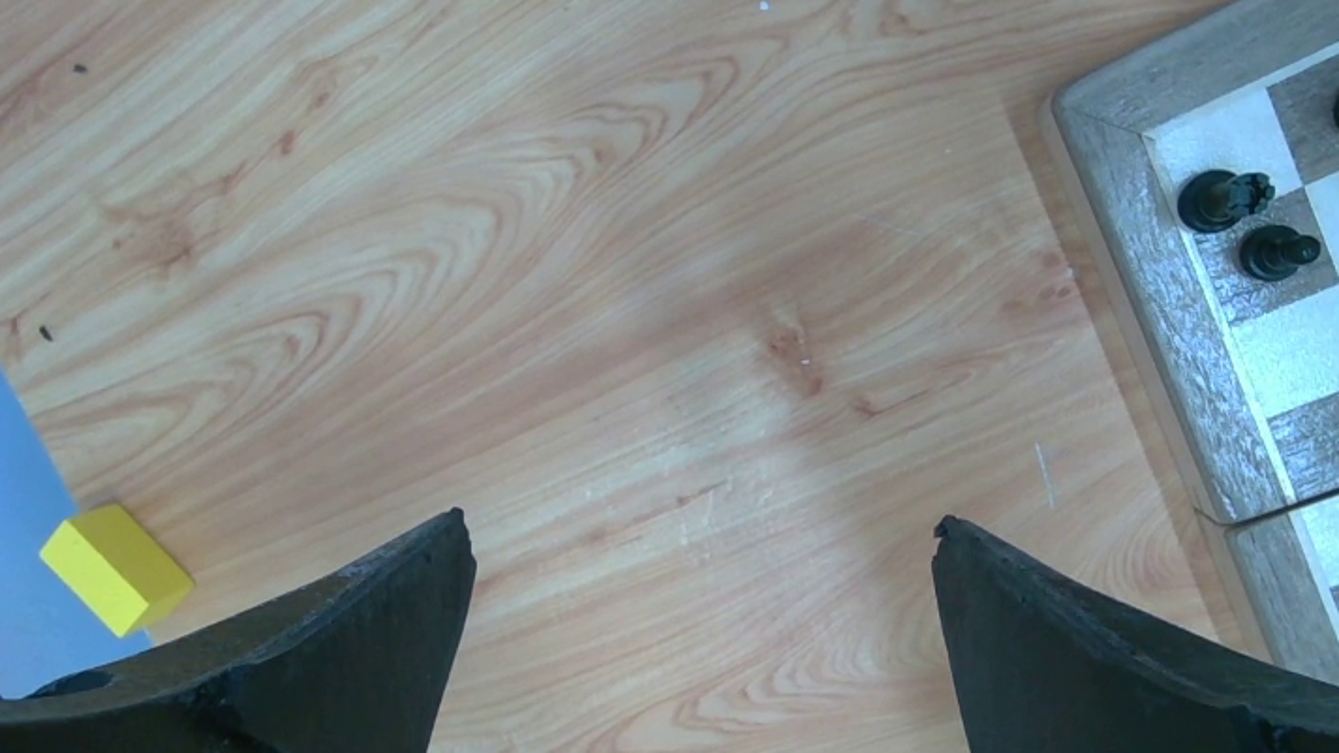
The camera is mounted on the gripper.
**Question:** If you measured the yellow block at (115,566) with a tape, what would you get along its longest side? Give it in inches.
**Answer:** Probably 2.2 inches.

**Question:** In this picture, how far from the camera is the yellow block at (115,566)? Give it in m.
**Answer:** It's 0.335 meters away.

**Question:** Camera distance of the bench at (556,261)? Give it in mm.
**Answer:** About 298 millimeters from the camera.

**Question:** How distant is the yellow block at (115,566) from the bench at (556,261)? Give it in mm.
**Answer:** 228 millimeters or so.

